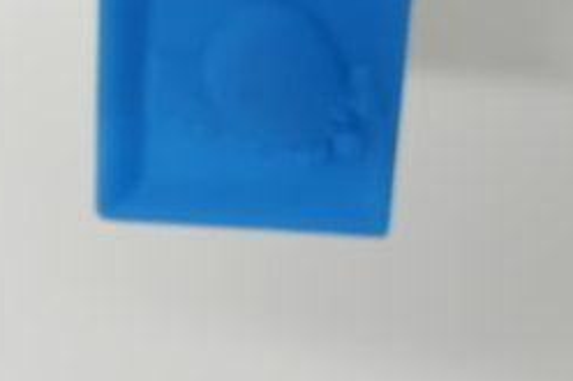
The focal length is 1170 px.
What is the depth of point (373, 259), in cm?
32.8
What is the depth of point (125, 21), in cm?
20.1
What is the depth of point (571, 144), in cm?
31.8
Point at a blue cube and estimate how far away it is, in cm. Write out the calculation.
Pixel: (255, 8)
Endpoints: (101, 51), (403, 67)
Apparent size = sqrt((403 - 101)^2 + (67 - 51)^2) = 302 px
Physical size: about 5.3 cm
Depth = focal length * physical size / apparent size = 1170 * 5.3 / 302 = 20.5 cm
